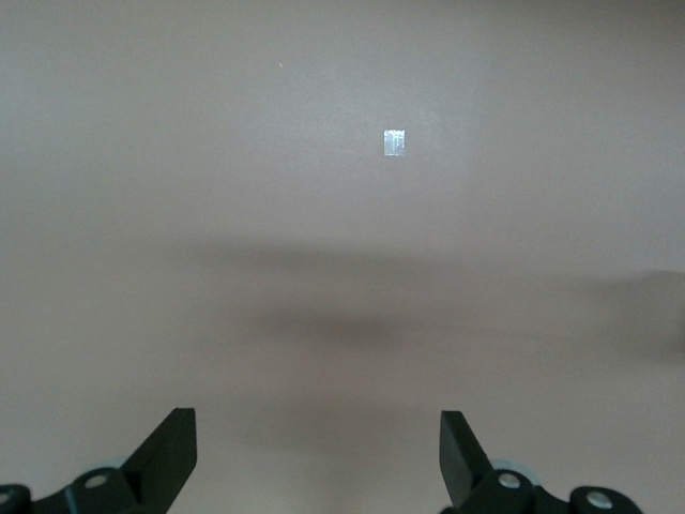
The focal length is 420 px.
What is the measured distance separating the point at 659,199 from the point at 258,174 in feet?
1.637

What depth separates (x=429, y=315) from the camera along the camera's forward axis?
1.795 feet

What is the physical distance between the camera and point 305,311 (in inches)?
21.56

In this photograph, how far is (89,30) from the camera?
476 mm

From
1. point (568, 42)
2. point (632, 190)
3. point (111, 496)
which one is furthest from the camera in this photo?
point (632, 190)

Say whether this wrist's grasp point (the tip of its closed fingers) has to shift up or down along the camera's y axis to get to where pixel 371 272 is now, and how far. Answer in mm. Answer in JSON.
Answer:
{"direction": "up", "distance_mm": 48}

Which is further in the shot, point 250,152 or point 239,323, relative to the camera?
point 239,323

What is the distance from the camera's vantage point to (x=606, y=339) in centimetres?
55.2

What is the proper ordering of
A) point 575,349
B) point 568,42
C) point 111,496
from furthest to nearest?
point 575,349 > point 568,42 > point 111,496

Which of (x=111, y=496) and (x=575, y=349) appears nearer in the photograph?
(x=111, y=496)

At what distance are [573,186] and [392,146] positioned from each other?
23.0 centimetres

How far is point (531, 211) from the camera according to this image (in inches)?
20.32

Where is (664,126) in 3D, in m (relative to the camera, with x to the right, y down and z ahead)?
(0.381, -0.161, 0.492)

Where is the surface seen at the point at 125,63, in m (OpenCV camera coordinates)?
(-0.259, -0.233, 0.483)

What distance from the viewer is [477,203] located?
515 mm

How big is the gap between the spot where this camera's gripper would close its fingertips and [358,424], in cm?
45.1

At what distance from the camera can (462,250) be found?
0.528m

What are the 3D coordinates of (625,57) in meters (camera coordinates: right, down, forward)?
(0.324, -0.237, 0.476)

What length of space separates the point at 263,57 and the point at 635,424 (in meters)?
0.692

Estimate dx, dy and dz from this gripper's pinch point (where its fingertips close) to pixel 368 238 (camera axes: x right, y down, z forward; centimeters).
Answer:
(3.9, -9.2, 36.2)

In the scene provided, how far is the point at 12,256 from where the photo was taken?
1.758 ft

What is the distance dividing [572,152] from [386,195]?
0.754 feet

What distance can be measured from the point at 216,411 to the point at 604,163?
1.978 ft

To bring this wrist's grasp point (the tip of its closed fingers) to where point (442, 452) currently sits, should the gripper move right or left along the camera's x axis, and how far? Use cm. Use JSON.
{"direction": "right", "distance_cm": 4.4}

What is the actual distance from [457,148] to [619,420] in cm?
44.3

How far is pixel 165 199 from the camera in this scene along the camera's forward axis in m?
0.518

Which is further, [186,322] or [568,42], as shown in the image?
[186,322]
